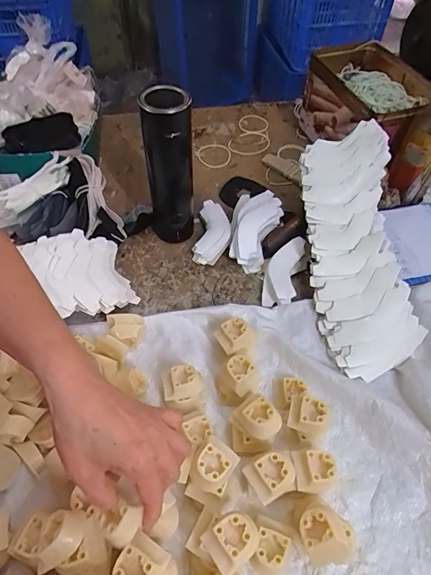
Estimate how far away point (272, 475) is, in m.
0.36
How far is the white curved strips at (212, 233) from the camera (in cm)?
62.1
